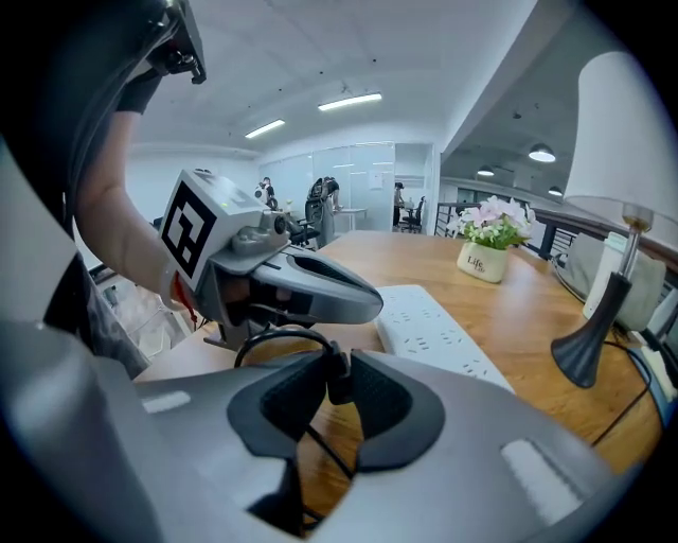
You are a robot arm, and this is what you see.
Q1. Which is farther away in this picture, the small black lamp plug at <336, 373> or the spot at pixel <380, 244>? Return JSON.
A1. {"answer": "spot at pixel <380, 244>"}

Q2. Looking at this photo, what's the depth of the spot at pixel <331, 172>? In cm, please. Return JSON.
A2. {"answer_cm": 375.4}

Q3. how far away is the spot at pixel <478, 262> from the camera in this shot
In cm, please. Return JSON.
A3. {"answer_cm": 30.5}

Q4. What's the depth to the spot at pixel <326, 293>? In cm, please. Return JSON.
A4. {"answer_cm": 11.4}

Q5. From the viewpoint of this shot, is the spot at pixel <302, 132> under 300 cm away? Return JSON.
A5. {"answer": false}

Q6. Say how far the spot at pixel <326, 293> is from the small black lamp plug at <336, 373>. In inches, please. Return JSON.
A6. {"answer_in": 2.2}

